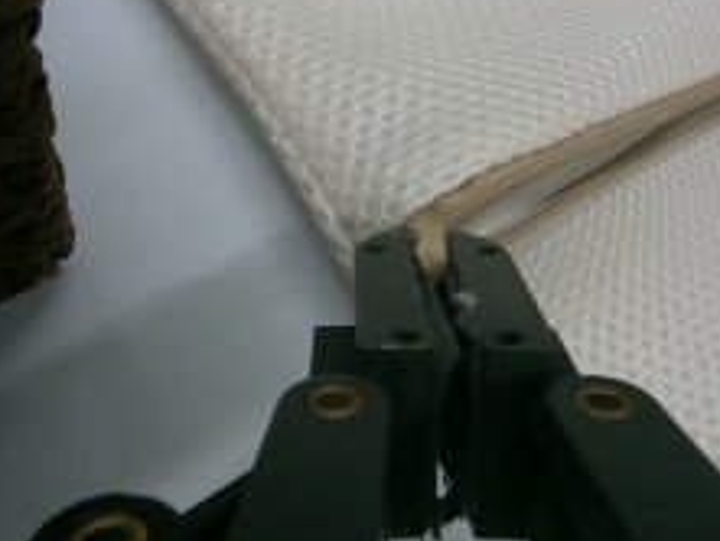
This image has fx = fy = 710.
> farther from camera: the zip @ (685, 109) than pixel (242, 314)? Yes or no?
yes
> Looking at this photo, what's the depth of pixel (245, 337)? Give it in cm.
12.0
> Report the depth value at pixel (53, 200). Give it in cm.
9.2
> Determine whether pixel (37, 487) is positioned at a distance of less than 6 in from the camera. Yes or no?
yes
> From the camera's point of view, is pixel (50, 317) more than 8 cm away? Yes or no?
yes
